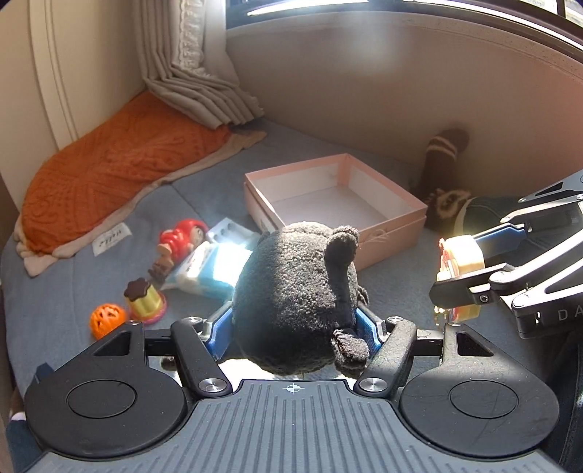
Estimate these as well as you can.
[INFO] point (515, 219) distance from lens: 12.4 centimeters.
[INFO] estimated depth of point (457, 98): 36.6 centimeters.
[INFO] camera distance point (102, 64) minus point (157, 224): 8.7 centimeters.
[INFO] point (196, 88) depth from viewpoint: 60.0 centimeters.
